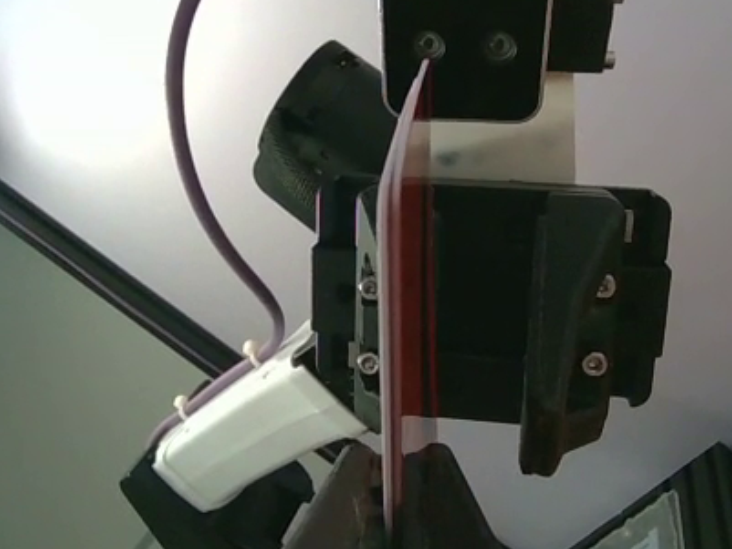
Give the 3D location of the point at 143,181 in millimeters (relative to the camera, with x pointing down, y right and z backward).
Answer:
(-100, -236, -761)

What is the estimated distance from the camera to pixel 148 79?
2.301 ft

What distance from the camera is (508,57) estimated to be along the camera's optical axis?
0.18 meters

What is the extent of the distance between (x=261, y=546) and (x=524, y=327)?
0.34 meters

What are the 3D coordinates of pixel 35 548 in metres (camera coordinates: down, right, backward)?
(0.441, -0.533, -1.194)

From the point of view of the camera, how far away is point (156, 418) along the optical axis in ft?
3.12

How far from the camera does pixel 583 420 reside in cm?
18.1

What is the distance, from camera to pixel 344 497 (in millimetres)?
77

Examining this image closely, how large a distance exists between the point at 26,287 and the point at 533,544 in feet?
2.29

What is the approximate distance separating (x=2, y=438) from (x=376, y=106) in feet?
3.34

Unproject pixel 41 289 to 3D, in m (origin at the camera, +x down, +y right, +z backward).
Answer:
(0.017, -0.405, -0.904)

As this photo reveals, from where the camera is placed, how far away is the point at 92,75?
716mm

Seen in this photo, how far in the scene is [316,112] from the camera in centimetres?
26.8

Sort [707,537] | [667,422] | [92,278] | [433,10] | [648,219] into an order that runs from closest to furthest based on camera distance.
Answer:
[433,10] < [648,219] < [707,537] < [667,422] < [92,278]

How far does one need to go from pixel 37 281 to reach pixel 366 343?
31.91 inches

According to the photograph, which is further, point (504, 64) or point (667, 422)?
point (667, 422)

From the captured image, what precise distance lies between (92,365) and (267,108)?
46.4 cm

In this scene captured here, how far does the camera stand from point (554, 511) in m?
0.83

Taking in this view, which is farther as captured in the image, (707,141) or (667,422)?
(667,422)

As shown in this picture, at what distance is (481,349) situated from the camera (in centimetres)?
20.6

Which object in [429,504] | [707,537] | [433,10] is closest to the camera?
[429,504]

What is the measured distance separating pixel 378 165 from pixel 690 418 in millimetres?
582

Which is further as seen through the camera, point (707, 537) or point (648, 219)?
point (707, 537)
